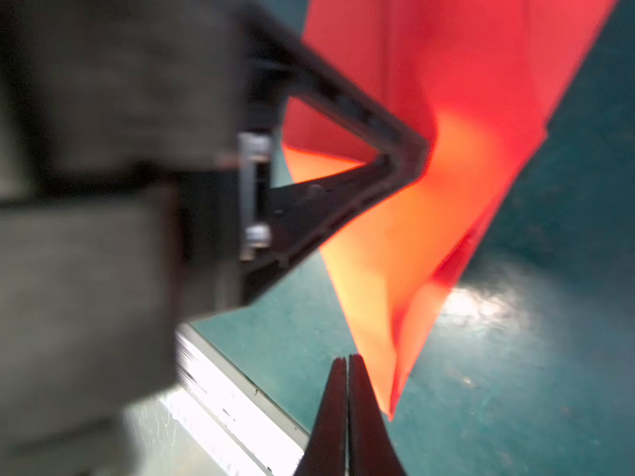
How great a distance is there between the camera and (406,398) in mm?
146

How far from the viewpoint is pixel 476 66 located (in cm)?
8.2

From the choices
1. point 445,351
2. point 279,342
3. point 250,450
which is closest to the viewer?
point 445,351

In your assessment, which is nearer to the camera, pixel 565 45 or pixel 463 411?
pixel 565 45

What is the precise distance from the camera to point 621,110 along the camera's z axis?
2.68 inches

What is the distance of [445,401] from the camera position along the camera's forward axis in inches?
5.26

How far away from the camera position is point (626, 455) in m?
0.098

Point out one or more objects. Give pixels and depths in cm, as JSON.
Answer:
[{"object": "paper", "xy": [472, 103], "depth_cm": 8.5}]

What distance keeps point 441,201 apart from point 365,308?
0.213ft

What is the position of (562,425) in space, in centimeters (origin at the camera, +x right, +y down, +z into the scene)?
(10.2, 7.3, 10.6)

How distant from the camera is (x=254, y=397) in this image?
0.234m

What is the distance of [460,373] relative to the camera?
0.406ft

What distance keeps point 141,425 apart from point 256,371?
1.054 feet

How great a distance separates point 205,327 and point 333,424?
198 mm

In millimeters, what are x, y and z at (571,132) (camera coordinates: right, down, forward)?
(80, -31, 75)

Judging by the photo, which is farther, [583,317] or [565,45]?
[583,317]

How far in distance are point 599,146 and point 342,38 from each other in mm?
95

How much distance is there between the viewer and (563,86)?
73 millimetres
